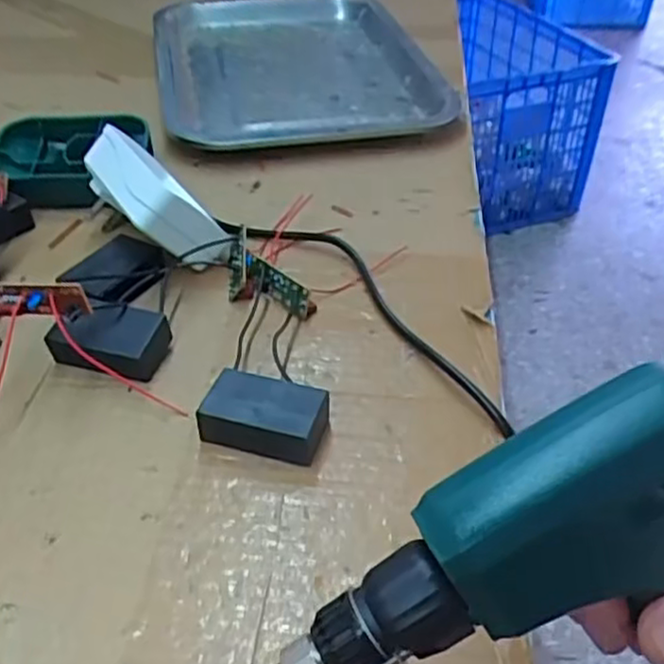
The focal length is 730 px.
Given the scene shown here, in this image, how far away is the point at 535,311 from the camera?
5.571 ft

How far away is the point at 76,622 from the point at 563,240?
190.6 centimetres

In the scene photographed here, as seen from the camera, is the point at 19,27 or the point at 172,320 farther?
the point at 19,27

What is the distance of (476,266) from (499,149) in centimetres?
162.7

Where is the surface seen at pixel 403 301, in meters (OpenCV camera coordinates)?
(0.037, -0.015, 0.370)

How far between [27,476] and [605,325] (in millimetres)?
1576

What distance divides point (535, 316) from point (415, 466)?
4.804 ft

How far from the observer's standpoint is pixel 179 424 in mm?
311

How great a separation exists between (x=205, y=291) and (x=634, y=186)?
2.140 m

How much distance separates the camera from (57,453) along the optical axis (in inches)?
11.84

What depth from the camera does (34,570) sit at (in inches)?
10.18

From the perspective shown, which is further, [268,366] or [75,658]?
[268,366]

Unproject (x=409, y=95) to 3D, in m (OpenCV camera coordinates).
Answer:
(0.061, -0.186, 0.572)

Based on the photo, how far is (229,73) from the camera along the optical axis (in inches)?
24.04

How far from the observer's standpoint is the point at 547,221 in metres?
2.042

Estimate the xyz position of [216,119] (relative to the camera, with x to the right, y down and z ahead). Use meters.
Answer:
(-0.086, -0.159, 0.546)

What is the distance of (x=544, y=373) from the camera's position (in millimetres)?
1514

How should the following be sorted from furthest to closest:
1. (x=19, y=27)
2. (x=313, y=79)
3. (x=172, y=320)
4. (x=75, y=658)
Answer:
(x=19, y=27) → (x=313, y=79) → (x=172, y=320) → (x=75, y=658)

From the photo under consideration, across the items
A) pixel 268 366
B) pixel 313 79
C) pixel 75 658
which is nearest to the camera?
pixel 75 658

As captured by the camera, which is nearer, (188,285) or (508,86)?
(188,285)

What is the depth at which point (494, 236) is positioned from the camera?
1935 millimetres

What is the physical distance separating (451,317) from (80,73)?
0.428 m

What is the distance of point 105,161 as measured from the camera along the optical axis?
392 mm
